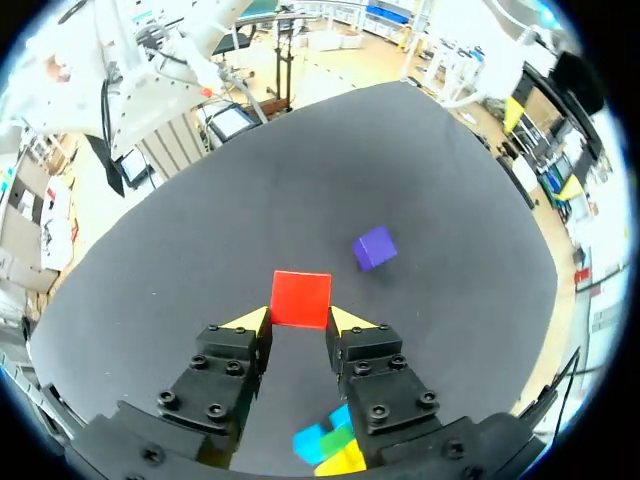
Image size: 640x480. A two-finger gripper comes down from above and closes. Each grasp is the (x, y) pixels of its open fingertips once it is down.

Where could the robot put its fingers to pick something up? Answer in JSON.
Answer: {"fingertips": [[368, 293], [370, 214]]}

